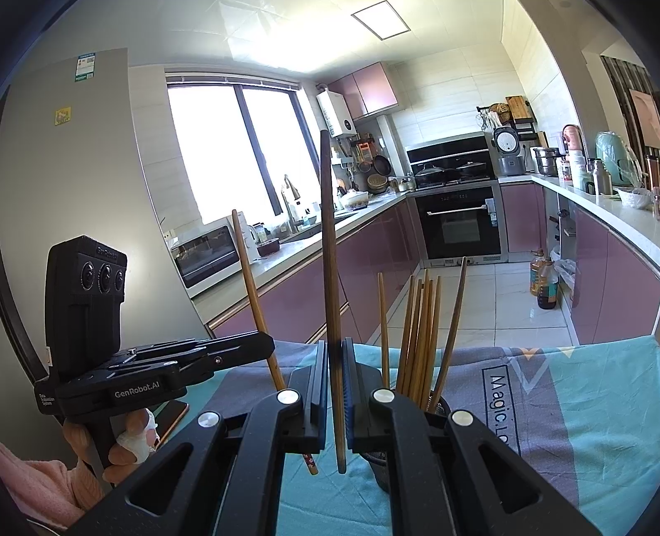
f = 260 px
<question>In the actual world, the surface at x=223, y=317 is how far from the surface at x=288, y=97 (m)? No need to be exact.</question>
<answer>2.28</answer>
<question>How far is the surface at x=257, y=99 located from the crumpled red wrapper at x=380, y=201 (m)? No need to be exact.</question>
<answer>No crumpled red wrapper visible.</answer>
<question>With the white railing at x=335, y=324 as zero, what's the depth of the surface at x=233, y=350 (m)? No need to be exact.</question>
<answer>Not in view.</answer>
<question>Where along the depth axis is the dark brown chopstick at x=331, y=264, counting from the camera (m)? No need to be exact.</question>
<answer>0.11</answer>
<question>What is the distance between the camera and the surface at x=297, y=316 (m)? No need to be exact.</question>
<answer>1.01</answer>
